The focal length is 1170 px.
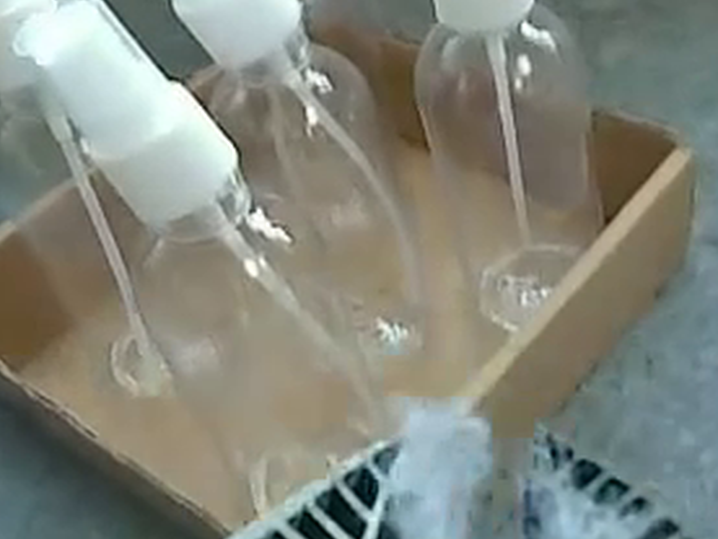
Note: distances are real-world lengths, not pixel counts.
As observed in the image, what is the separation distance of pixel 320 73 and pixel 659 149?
0.362ft

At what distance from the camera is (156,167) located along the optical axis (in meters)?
0.230

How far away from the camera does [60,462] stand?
342mm

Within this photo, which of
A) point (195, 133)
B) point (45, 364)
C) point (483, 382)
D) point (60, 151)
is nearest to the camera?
point (195, 133)

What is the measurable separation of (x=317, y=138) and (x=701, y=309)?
121mm

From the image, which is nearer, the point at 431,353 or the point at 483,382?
the point at 483,382

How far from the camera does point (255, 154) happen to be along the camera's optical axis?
11.20 inches

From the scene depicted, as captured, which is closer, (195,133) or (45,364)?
(195,133)

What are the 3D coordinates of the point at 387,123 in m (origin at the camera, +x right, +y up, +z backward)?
(0.010, 0.052, -0.412)

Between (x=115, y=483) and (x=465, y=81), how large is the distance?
14.9 cm

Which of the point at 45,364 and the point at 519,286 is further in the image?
the point at 45,364

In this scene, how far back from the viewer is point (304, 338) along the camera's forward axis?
0.917 feet

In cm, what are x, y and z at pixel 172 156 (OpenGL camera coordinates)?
(-3.6, 2.2, -23.0)

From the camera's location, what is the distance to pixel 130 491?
1.072ft

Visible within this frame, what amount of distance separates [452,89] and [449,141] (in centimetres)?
1.6

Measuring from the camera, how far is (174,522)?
31.7cm

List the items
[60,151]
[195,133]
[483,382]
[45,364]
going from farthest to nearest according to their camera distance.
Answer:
[45,364], [60,151], [483,382], [195,133]

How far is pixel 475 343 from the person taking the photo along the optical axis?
331 mm

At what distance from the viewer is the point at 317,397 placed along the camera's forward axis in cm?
29.4

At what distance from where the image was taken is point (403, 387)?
327 millimetres

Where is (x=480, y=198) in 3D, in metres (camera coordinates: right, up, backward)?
(0.031, 0.018, -0.301)
